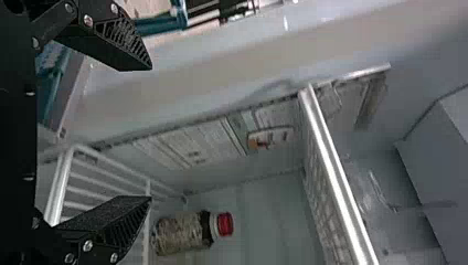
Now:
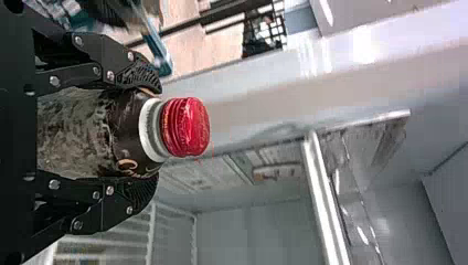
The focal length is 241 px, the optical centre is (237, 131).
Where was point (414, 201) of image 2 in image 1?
[392, 166]
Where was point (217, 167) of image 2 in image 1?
[215, 133]
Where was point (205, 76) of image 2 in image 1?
[206, 33]
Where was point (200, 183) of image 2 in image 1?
[195, 155]
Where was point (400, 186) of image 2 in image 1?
[379, 153]
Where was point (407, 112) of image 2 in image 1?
[388, 64]
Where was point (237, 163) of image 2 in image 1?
[233, 128]
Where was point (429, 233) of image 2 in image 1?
[406, 192]
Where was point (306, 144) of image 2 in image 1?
[301, 92]
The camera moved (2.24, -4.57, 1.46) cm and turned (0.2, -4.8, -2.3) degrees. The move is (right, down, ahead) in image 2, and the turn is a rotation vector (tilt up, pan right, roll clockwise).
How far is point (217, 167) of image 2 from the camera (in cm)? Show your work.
Same point in image 1: (215, 133)
Lens distortion: small
With the camera's turn undone = (215, 133) rotated by (-0.2, 4.8, 2.3) degrees = (235, 133)
Parallax in y = 133 - 167 = -34 px
Pixels from centre = 133 - 131 = 2 px
Depth = (focal length · move down - pixels from centre · move ahead) / parallax = (241 · (-4.57) - 2 · 1.46) / (-34) = (-1101.37 - 2.92) / (-34) = -1104.29 / (-34) = 32.5 cm
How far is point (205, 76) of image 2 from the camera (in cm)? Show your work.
Same point in image 1: (206, 33)
Lens distortion: small
With the camera's turn undone = (206, 33) rotated by (-0.2, 4.8, 2.3) degrees = (230, 34)
Parallax in y = 34 - 76 = -42 px
Pixels from centre = 34 - 131 = -97 px
Depth = (focal length · move down - pixels from centre · move ahead) / parallax = (241 · (-4.57) - (-97) · 1.46) / (-42) = (-1101.37 - (-141.62)) / (-42) = -959.75 / (-42) = 22.9 cm
